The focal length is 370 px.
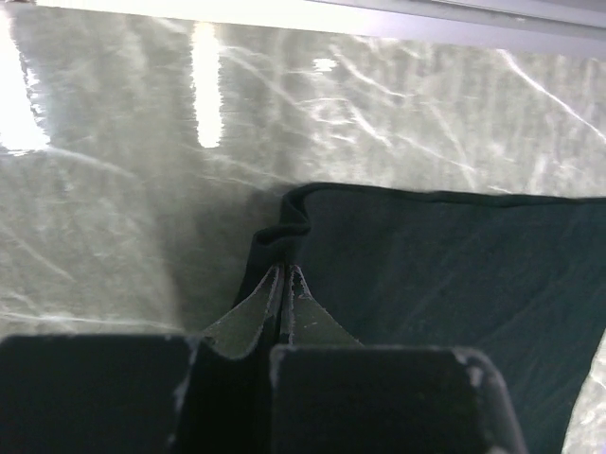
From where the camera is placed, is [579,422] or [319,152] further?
[579,422]

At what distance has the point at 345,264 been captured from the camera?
0.780 feet

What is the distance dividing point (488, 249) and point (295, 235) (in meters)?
0.186

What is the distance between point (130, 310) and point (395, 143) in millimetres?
178

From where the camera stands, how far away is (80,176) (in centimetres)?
16.3

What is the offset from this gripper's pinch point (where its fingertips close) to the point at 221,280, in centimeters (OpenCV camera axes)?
(-3.9, 1.1, 5.8)

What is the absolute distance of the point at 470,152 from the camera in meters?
0.255

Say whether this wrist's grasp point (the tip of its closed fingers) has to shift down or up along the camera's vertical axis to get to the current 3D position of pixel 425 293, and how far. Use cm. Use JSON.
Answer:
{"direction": "down", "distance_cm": 3.1}

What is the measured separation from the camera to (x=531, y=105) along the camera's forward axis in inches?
10.43

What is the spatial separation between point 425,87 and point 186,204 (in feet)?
0.513

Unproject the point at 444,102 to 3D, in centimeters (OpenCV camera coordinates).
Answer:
(9.0, -8.0, 23.2)

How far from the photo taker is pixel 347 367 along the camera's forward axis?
32 mm

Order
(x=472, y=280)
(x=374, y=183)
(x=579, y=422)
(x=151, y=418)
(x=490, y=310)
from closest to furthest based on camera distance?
1. (x=151, y=418)
2. (x=374, y=183)
3. (x=472, y=280)
4. (x=490, y=310)
5. (x=579, y=422)

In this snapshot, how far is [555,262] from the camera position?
1.112 ft

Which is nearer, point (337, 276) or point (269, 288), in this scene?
point (269, 288)

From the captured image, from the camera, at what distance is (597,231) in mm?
351

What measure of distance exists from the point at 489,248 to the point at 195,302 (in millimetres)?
228

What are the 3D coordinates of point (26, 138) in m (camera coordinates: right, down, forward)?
(-0.114, -0.038, 0.151)

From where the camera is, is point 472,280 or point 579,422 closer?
point 472,280

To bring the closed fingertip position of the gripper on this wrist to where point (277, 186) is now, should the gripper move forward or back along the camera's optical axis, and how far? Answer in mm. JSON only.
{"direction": "forward", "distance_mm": 54}

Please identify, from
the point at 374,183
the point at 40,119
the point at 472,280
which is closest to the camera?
the point at 40,119

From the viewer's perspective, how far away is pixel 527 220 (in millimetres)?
303

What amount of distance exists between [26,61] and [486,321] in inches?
14.00

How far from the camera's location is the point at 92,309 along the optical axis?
0.183m

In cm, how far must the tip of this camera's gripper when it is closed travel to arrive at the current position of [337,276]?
9.4

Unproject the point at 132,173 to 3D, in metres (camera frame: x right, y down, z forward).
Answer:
(-0.079, -0.026, 0.171)

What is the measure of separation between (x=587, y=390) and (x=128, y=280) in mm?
563
